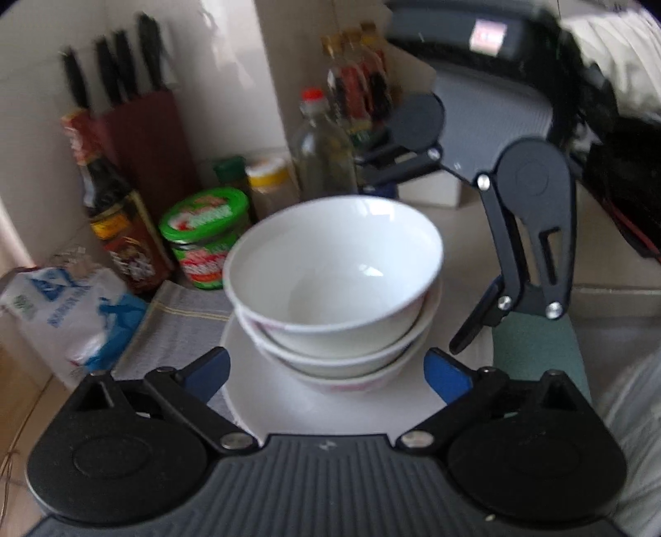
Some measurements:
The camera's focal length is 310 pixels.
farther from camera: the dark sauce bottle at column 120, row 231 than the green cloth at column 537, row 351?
yes
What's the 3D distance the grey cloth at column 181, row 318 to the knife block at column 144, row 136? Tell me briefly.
Just about 0.226 m.
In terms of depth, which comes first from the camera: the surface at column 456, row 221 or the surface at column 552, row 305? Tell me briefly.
The surface at column 552, row 305 is in front.
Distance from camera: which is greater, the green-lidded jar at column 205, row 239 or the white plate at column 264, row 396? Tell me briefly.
The farther one is the green-lidded jar.
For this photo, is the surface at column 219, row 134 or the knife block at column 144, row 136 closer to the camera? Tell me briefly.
That's the knife block at column 144, row 136.
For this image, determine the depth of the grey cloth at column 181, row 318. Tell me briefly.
It's about 0.303 m away.
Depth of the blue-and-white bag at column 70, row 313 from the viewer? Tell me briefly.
The camera is 0.237 m from the blue-and-white bag at column 70, row 313.
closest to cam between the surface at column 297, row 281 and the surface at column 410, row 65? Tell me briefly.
Closer: the surface at column 297, row 281
